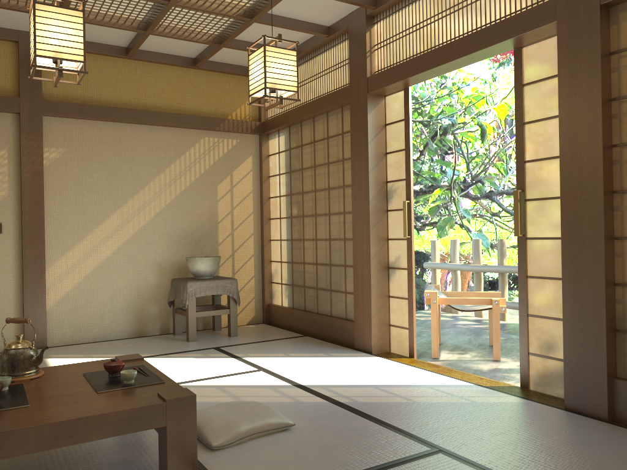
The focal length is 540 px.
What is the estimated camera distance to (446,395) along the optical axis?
3.41m

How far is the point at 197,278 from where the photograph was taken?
557 centimetres

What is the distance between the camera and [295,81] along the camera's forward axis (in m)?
3.18

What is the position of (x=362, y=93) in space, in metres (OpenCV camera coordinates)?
(0.43, -1.22, 4.69)

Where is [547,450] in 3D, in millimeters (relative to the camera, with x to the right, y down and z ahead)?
(1084, 999, 2520)

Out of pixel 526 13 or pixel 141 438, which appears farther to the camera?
pixel 526 13

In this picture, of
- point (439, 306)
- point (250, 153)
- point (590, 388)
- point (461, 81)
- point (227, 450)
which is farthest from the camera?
point (461, 81)

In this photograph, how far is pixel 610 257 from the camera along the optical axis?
2.92 meters

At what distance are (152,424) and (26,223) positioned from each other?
11.9 ft

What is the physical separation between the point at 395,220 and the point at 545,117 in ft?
5.20

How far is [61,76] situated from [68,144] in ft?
10.1

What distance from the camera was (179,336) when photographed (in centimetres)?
559

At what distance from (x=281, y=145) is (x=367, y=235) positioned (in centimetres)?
197

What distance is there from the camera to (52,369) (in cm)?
286

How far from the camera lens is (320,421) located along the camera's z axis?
296cm

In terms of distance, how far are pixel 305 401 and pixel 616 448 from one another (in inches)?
65.7

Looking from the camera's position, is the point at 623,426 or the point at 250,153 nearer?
the point at 623,426

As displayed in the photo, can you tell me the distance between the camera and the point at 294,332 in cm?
570

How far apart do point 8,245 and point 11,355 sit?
2.85 metres

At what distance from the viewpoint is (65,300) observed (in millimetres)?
5320

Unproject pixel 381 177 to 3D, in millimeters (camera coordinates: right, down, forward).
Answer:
(592, -496, 4707)

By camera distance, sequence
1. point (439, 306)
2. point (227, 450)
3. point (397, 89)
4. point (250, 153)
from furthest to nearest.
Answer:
point (250, 153) > point (439, 306) > point (397, 89) > point (227, 450)

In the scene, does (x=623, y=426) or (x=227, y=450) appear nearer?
(x=227, y=450)
